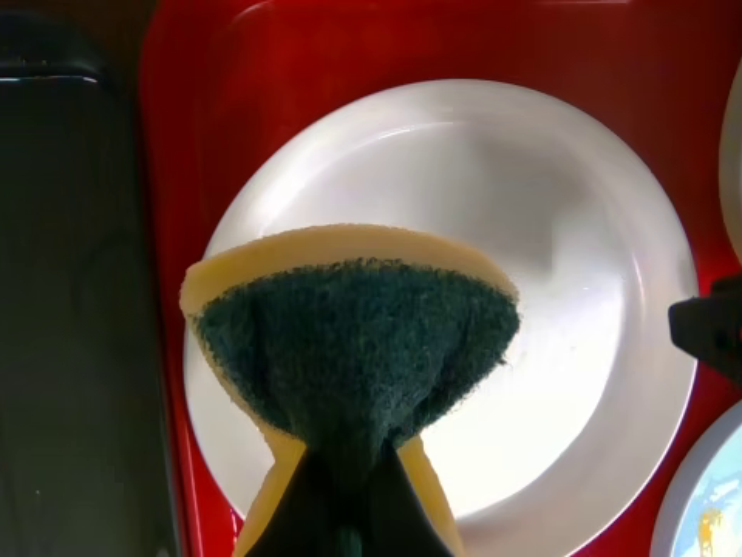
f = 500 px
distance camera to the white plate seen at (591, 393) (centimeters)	20.6
